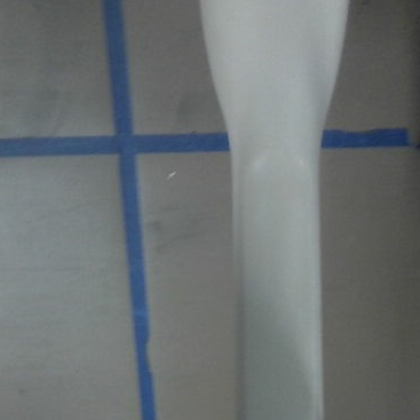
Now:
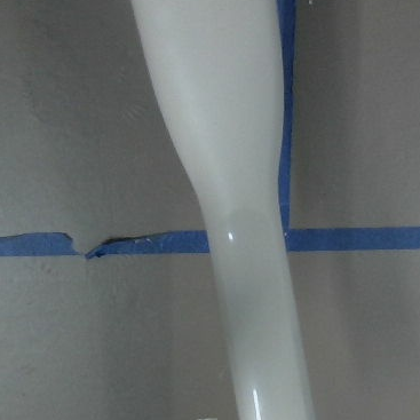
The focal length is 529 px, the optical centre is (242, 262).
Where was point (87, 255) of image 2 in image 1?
[418, 146]
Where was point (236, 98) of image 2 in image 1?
out of view
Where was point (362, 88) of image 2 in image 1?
out of view
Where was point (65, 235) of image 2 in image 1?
[404, 130]
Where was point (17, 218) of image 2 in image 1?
[372, 116]
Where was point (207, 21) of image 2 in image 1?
out of view
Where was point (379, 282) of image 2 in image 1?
out of view
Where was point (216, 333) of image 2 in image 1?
out of view
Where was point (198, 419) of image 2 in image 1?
out of view
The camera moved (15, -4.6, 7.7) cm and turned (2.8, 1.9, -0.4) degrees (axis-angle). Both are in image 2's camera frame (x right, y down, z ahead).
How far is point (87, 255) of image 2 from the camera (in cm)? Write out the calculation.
Same point in image 1: (418, 146)
Lens distortion: small
Without the rotation = (418, 146) rotated by (-2.8, -1.9, 0.4) degrees = (398, 175)
Shift in x = 398 - 87 = 311 px
Pixels from centre = 398 - 242 = 156 px
Depth = (focal length * move right - pixels from centre * move ahead) / shift = (529 * 15 - 156 * 7.7) / 311 = (7935 - 1201.2) / 311 = 6733.8 / 311 = 21.7 cm
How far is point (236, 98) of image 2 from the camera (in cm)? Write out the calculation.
Same point in image 1: out of view, so can't triangulate
Estimated depth ≈ 14.6 cm
